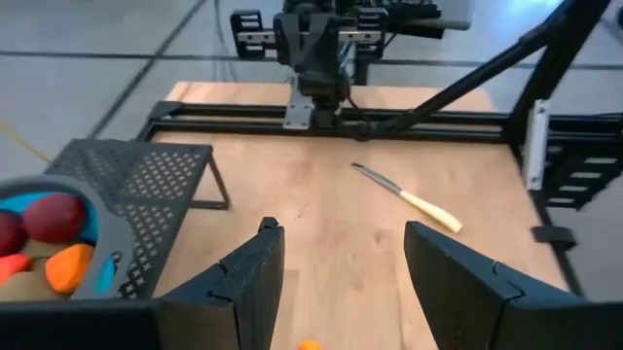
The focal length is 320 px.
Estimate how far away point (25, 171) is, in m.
1.790
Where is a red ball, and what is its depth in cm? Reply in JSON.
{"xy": [54, 215], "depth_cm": 27.3}
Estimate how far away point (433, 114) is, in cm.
63.5
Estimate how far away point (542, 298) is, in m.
0.057
